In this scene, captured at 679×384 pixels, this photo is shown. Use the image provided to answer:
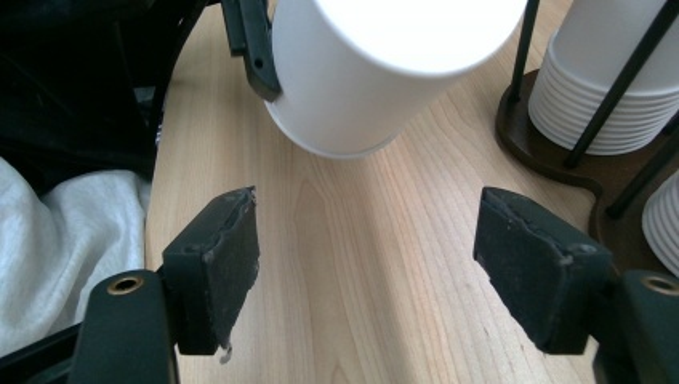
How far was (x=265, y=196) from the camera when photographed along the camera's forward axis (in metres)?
0.26

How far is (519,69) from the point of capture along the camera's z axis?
22.8cm

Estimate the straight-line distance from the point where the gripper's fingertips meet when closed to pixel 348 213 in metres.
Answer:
0.12

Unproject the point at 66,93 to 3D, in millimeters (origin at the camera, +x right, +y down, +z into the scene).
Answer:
(-251, -92, 319)

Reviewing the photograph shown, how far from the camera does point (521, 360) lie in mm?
171

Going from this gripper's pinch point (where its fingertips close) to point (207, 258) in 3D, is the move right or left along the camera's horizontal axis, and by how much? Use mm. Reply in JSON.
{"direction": "left", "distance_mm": 34}

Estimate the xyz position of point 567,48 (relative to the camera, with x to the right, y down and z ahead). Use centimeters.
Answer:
(12.5, -7.9, 18.8)

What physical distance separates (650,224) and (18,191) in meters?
0.38

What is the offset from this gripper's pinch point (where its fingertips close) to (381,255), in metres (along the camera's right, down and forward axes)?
(0.018, 0.030, 0.102)

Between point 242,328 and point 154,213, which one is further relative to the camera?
point 154,213

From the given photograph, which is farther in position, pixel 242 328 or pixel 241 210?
pixel 242 328

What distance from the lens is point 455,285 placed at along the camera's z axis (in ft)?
0.64

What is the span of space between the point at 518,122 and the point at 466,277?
11.7cm

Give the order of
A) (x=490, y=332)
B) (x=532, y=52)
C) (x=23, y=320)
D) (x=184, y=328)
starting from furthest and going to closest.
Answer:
(x=532, y=52)
(x=23, y=320)
(x=490, y=332)
(x=184, y=328)

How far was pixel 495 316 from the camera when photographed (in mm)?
184

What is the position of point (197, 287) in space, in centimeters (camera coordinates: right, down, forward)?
(-2.7, 1.8, 6.7)

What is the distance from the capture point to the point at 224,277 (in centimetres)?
7.4

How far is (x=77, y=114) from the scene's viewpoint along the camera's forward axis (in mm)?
326

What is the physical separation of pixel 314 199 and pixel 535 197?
14.4cm

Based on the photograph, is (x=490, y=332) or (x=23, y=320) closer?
(x=490, y=332)

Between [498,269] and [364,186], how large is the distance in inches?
6.32

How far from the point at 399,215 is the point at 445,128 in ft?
0.27

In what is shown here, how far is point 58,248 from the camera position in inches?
9.61

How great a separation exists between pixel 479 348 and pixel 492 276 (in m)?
0.11

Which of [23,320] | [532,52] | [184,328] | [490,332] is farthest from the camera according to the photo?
[532,52]

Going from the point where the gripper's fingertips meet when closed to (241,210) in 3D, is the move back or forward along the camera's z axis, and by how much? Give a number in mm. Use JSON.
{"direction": "back", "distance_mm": 26}

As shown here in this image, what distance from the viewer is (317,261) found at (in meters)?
0.22
